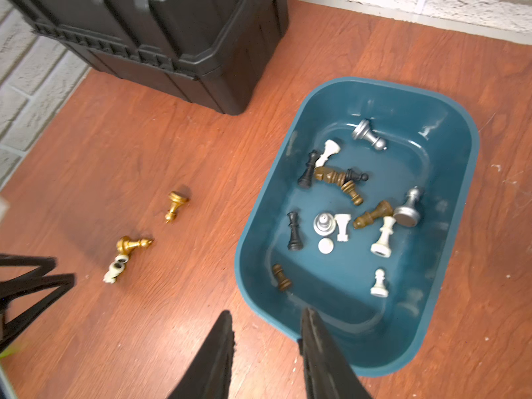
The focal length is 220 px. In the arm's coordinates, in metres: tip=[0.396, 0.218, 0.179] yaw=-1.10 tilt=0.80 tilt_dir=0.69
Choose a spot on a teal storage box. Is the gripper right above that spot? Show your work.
Teal storage box: pixel (377, 329)
Going straight down, the gripper lands at: (306, 294)
Error right in the picture ≈ 0.069 m
Error up in the picture ≈ -0.028 m
Picture right, in the arm's axes = (cos(yaw), sin(yaw)) = (cos(-1.10), sin(-1.10)) = (0.454, -0.891)
Picture up, in the arm's axes = (-sin(yaw), cos(yaw)) = (0.891, 0.454)
Move = error right · picture right + error up · picture up = 0.069 · (0.454, -0.891) + (-0.028) · (0.891, 0.454) = (0.006, -0.074) m
Target = tip + move = (0.396, 0.218) + (0.006, -0.074) = (0.402, 0.144) m
Distance to move = √(0.006² + (-0.074)²) = 0.074 m
Lined up (within 0.02 m)? 0.074 ≥ 0.02, so no
